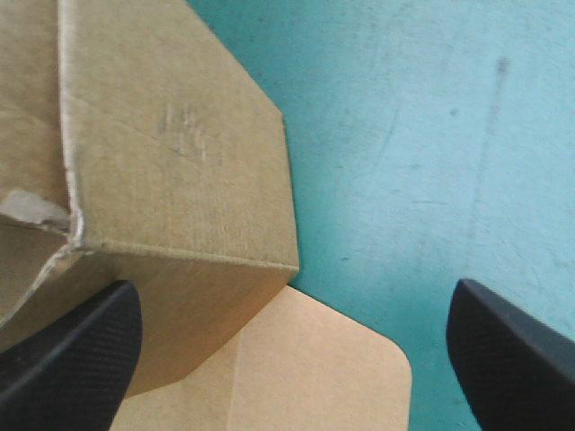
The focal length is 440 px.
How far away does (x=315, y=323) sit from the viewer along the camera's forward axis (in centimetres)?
25.9

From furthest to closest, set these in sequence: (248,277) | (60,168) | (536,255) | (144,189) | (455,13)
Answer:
(455,13) > (536,255) > (248,277) > (144,189) > (60,168)

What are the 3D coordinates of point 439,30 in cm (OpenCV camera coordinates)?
(9.3, -10.0, 27.2)

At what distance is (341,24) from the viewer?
0.291 metres

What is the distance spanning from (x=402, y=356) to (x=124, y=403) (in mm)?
175

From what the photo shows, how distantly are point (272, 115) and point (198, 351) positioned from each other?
0.142 meters

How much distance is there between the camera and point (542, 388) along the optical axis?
3.16 inches

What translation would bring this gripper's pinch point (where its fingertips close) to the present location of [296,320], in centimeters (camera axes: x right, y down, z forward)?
(0.5, 4.2, 14.0)

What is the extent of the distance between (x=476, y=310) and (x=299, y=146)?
192 mm

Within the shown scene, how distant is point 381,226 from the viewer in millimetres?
261

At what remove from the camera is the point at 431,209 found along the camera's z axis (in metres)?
0.255

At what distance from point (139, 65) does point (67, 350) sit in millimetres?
89

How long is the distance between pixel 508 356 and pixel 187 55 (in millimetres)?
145

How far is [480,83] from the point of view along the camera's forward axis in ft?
0.854

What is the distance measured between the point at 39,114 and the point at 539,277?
0.239 metres

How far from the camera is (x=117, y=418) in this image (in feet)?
0.922

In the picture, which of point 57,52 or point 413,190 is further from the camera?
point 413,190

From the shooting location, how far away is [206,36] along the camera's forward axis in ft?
0.639

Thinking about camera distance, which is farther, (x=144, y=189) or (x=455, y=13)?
(x=455, y=13)

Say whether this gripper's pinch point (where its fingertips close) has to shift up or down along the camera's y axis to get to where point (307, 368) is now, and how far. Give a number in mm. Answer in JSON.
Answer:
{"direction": "down", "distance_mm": 68}

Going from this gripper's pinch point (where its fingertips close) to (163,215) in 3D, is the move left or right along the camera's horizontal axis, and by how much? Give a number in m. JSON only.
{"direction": "left", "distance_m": 0.038}

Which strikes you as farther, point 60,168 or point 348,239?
point 348,239

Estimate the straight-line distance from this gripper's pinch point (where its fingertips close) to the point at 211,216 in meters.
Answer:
0.056

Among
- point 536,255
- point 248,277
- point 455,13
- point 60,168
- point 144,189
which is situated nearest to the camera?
point 60,168

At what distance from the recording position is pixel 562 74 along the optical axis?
0.249m

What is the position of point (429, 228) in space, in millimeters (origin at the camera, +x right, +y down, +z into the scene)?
(81, 19, 254)

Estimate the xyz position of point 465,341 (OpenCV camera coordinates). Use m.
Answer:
(0.044, 0.036, 0.110)
